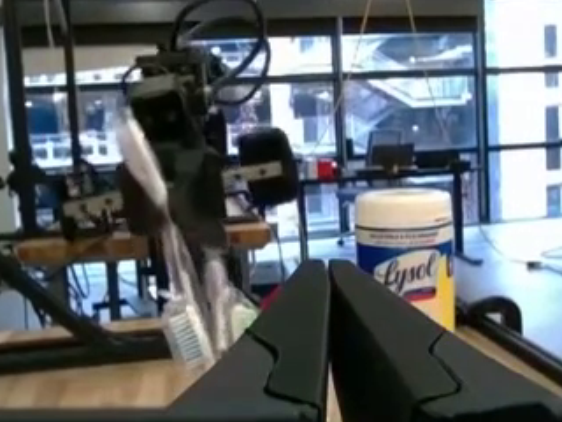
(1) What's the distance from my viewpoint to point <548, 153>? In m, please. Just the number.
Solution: 5.08
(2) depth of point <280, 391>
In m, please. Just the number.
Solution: 0.06
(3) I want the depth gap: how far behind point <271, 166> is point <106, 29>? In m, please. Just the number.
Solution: 4.15
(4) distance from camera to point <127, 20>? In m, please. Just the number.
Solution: 4.60
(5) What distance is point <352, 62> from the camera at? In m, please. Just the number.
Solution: 4.84
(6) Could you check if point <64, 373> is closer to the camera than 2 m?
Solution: Yes.
